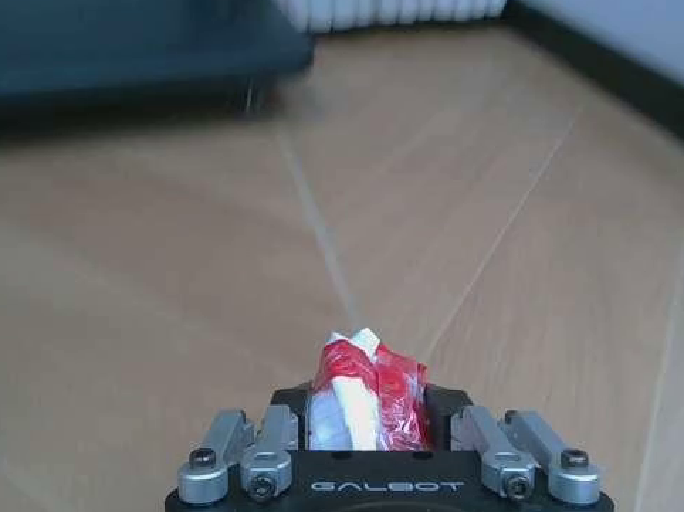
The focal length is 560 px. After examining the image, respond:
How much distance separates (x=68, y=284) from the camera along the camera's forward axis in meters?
0.417

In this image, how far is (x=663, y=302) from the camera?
1.375 feet

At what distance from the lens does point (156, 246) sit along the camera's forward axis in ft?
1.498

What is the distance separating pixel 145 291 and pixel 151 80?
24.4cm

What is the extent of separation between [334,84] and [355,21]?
189 mm

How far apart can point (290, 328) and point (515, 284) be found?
17.9 cm

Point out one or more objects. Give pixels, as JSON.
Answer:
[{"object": "crumpled red-and-white scrap", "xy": [369, 389]}]

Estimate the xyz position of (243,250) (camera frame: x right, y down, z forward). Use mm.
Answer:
(-80, -4, 455)

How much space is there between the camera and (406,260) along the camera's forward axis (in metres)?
0.450

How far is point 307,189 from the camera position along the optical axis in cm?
53.2

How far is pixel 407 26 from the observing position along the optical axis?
935 millimetres

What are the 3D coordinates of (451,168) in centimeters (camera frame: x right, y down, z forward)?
(11.3, -9.0, 57.3)

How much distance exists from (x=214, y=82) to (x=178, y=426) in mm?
373

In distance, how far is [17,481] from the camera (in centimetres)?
29.1

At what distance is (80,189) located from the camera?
1.707ft

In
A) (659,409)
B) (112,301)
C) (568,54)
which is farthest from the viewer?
(568,54)

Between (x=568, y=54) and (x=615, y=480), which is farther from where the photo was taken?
(x=568, y=54)

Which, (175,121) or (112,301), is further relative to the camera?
(175,121)
